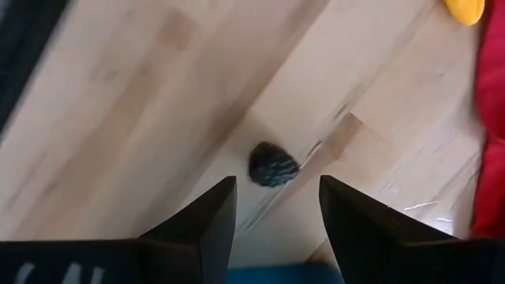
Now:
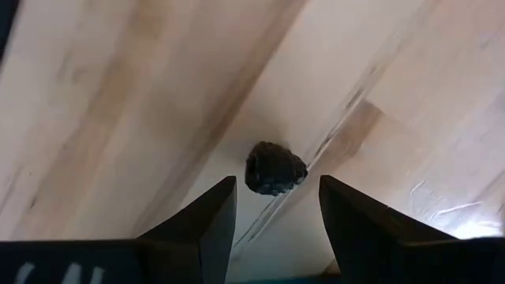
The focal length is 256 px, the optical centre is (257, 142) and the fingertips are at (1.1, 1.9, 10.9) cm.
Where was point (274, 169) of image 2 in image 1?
[273, 165]
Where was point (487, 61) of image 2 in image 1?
[441, 89]
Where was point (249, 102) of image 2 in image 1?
[254, 109]
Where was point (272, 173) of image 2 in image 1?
[271, 168]
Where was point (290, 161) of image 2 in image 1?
[286, 159]
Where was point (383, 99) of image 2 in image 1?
[363, 113]
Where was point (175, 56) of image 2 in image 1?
[196, 66]
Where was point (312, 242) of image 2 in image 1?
[301, 232]
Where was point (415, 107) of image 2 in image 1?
[388, 121]
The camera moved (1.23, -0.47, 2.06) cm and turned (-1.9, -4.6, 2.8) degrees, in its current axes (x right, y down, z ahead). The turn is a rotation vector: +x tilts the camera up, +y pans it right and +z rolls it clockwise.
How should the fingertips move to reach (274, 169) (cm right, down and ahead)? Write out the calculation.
In image 1: (273, 165)
Lens distortion: small
Without the rotation = (273, 165) rotated by (1.9, 4.6, -2.8) degrees = (295, 155)
Disparity in x = 295 - 274 = 21 px
Pixels from centre = 295 - 257 = 38 px
Depth = (focal length × move right - pixels from centre × move ahead) / disparity = (256 × 1.23 - 38 × 2.06) / 21 = (314.88 - 78.28) / 21 = 236.6 / 21 = 11.3 cm
Right of the camera = (x - centre x) × depth / focal length = (274 - 257) × 11.3 / 256 = 0.8 cm
Down from the camera = (y - centre y) × depth / focal length = (169 - 142) × 11.3 / 256 = 1.2 cm
From the fingertips = (right, down, depth) - fingertips = (0.8, 1.2, 11.3) - (1.1, 1.9, 10.9) = (-0.3, -0.7, 0.4) cm
Is that point where the fingertips would close? maybe
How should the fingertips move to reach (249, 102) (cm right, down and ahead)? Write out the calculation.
In image 1: (254, 109)
Lens distortion: small
Without the rotation = (254, 109) rotated by (1.9, 4.6, -2.8) degrees = (273, 100)
Disparity in x = 273 - 249 = 24 px
Pixels from centre = 273 - 257 = 16 px
Depth = (focal length × move right - pixels from centre × move ahead) / disparity = (256 × 1.23 - 16 × 2.06) / 24 = (314.88 - 32.96) / 24 = 281.92 / 24 = 11.7 cm
Right of the camera = (x - centre x) × depth / focal length = (249 - 257) × 11.7 / 256 = -0.4 cm
Down from the camera = (y - centre y) × depth / focal length = (102 - 142) × 11.7 / 256 = -1.8 cm
From the fingertips = (right, down, depth) - fingertips = (-0.4, -1.8, 11.7) - (1.1, 1.9, 10.9) = (-1.5, -3.7, 0.8) cm
Is that point where the fingertips would close? no
